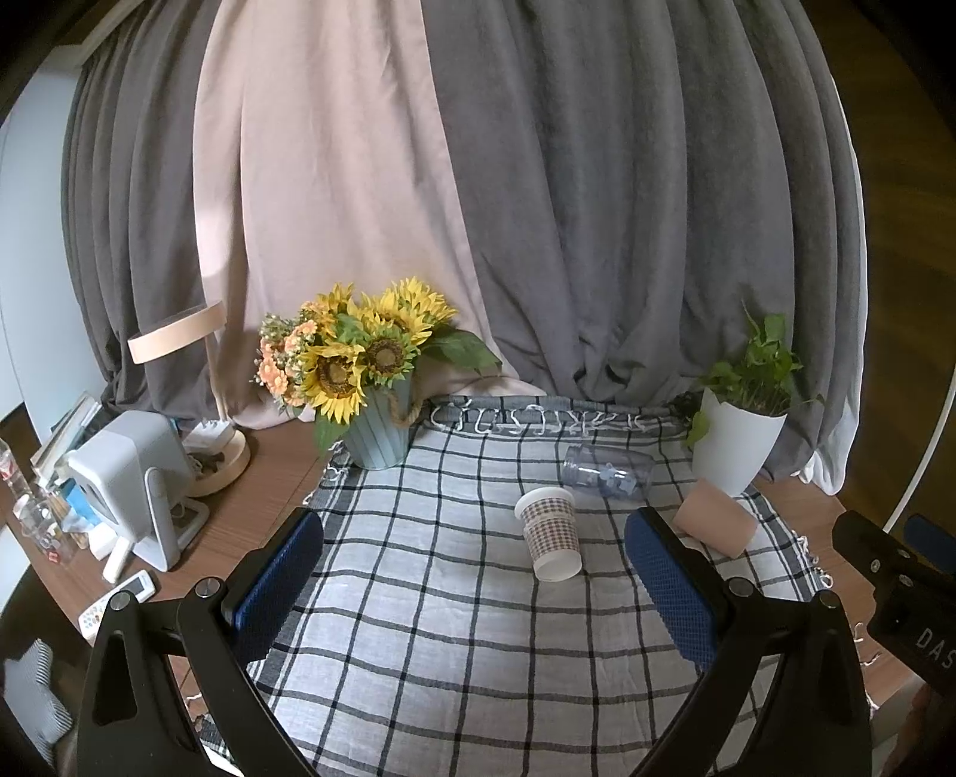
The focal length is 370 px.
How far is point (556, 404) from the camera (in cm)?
64.3
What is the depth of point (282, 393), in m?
0.39
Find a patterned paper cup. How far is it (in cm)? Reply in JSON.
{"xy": [545, 511], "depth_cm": 39.7}
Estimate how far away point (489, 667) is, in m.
0.29
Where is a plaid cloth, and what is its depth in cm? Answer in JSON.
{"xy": [423, 651], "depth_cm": 30.5}
